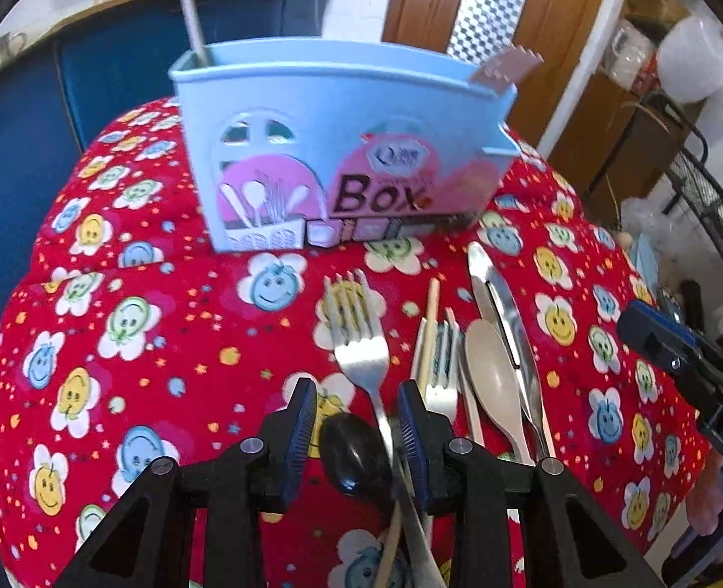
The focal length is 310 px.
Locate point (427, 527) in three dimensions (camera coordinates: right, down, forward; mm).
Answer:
(28, 97, 99)

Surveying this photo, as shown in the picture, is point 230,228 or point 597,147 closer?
point 230,228

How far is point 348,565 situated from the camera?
0.088 m

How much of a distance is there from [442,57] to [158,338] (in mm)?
231

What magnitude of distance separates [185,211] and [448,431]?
0.702 feet

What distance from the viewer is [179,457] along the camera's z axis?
0.102 m

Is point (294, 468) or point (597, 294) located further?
point (597, 294)

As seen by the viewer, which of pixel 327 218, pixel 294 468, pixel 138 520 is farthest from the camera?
pixel 327 218

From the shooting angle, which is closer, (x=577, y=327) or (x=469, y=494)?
(x=469, y=494)

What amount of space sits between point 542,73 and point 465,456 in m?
1.570

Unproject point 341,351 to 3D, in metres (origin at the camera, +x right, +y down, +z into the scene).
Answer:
(-0.010, 0.027, 0.143)

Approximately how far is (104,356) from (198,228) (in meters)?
0.111

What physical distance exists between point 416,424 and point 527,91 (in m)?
1.556

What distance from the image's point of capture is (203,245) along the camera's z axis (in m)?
0.185

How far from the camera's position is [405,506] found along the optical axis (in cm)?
10.3

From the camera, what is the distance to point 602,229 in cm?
25.8

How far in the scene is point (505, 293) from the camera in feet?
0.551

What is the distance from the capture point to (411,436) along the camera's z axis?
0.086 metres

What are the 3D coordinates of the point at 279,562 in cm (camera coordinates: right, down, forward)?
(-3.3, 10.7, 8.5)

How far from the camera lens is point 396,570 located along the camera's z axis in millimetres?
88

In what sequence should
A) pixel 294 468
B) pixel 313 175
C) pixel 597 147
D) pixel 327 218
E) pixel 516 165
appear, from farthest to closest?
pixel 597 147
pixel 516 165
pixel 327 218
pixel 313 175
pixel 294 468

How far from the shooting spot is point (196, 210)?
19.5 cm

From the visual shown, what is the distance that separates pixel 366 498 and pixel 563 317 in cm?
16.6
